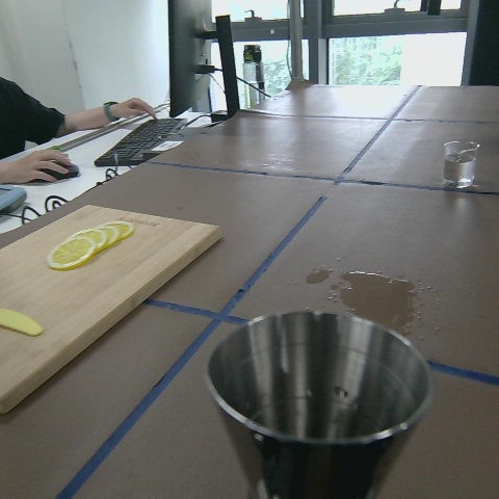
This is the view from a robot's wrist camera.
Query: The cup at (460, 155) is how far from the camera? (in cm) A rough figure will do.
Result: About 72 cm.
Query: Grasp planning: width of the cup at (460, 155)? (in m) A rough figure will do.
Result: Probably around 0.04 m.
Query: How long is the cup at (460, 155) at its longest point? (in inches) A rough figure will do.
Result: I'd guess 3 in.
